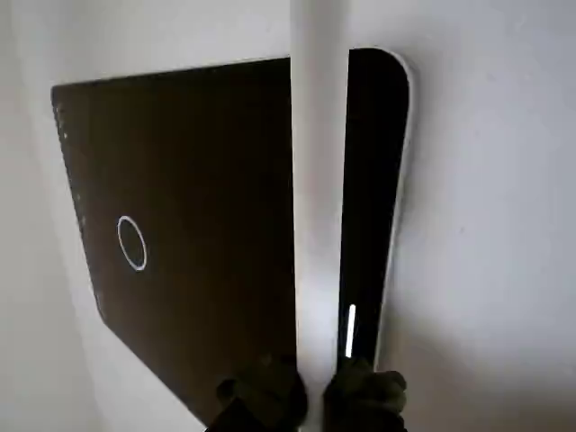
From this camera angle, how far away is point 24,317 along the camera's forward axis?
1.168ft

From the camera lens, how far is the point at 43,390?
1.272 feet

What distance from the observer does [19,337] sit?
0.359 m

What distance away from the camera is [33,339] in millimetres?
368

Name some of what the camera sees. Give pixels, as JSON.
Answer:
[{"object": "slim white stylus", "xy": [319, 180]}]
